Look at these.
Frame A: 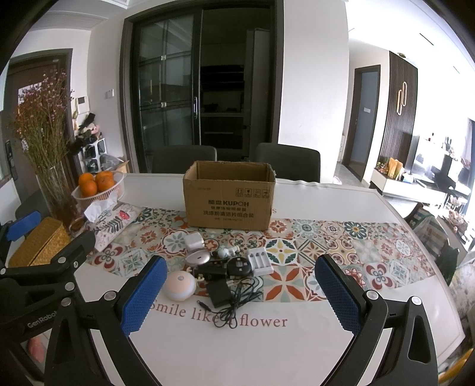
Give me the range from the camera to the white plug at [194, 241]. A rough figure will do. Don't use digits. seventeen inches
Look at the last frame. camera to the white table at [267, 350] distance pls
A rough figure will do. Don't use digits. ten inches
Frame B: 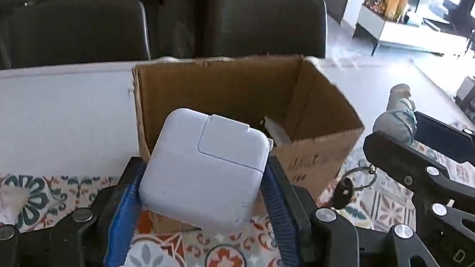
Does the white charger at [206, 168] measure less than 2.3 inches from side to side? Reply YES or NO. YES
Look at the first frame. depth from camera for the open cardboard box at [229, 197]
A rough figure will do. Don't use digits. eighteen inches
